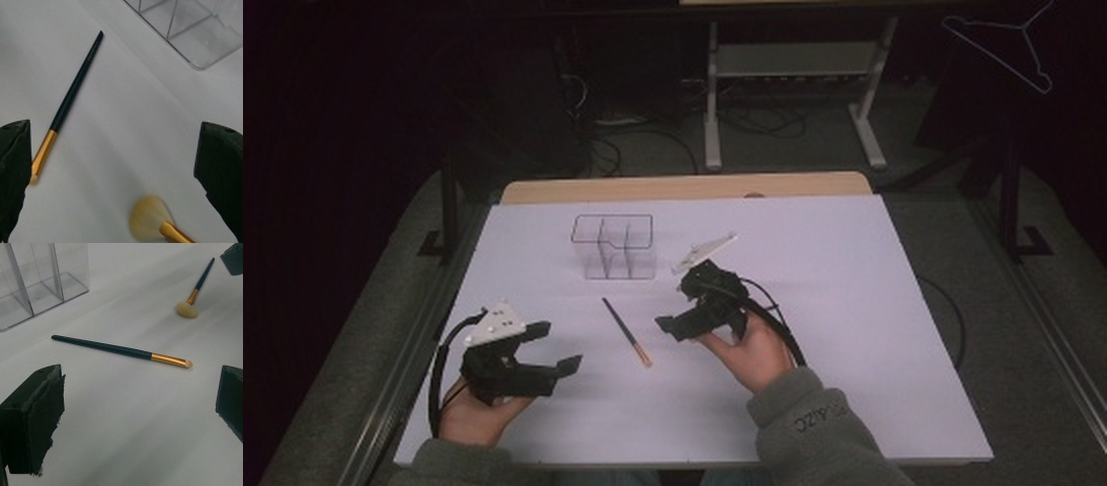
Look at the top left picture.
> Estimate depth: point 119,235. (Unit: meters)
Point 119,235 lies at roughly 0.175 m from the camera.
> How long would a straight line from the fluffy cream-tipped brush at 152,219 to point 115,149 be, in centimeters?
The actual distance between the fluffy cream-tipped brush at 152,219 and point 115,149 is close to 5.6 cm.
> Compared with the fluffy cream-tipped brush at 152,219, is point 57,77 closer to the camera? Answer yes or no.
no
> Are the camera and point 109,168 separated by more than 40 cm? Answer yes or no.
no
